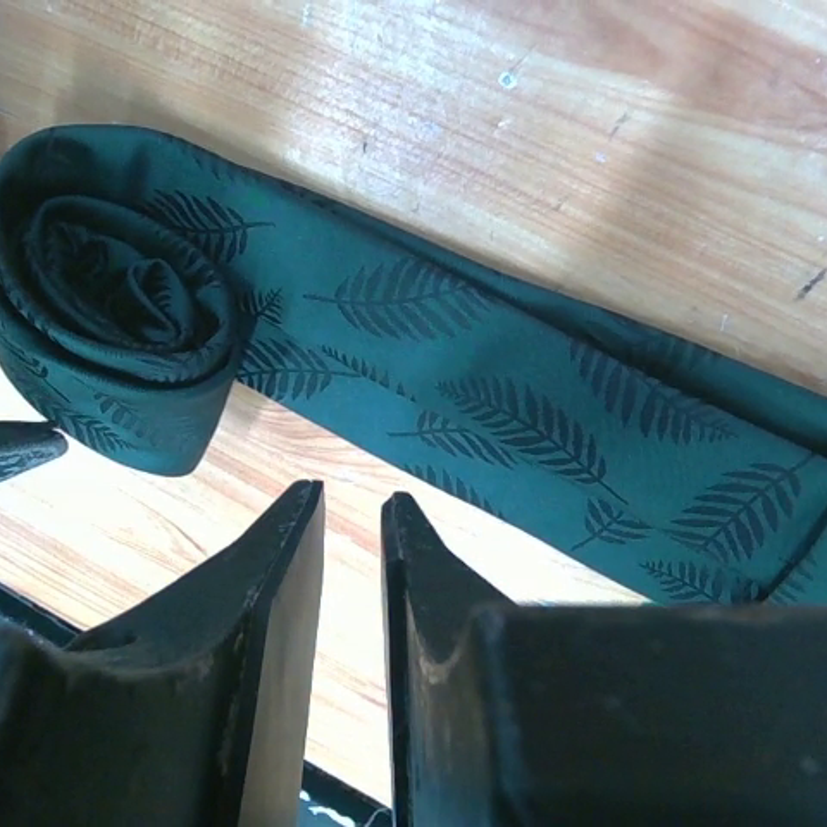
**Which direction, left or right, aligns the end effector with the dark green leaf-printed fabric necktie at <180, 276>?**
left

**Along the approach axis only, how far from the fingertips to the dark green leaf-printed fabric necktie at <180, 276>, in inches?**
1.8

